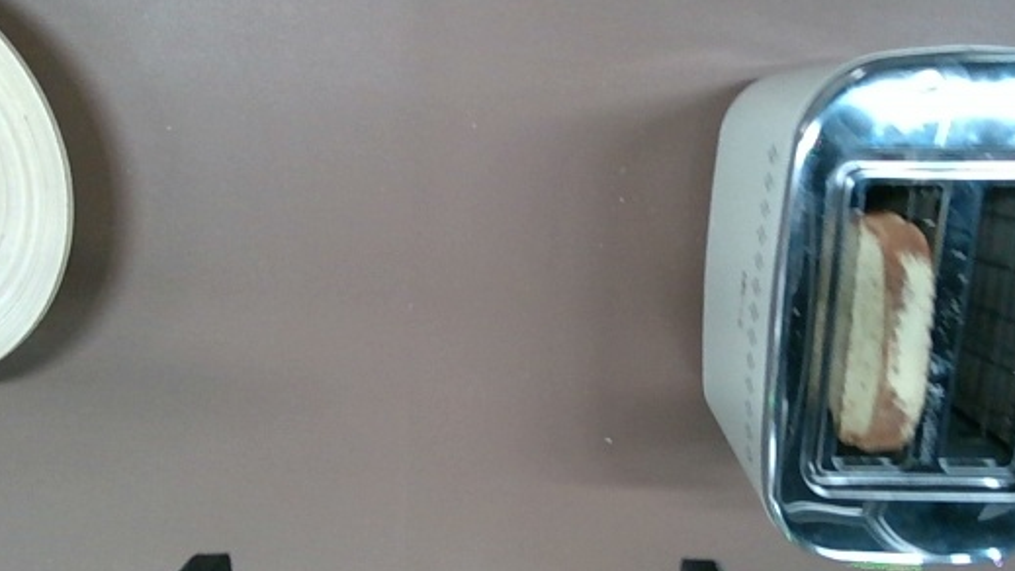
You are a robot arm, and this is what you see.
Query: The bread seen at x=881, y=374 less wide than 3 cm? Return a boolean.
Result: false
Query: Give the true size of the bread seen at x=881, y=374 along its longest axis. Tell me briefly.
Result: Roughly 11.5 cm.
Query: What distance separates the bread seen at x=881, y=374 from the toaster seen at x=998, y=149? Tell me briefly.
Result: Around 11.1 cm, point to point.
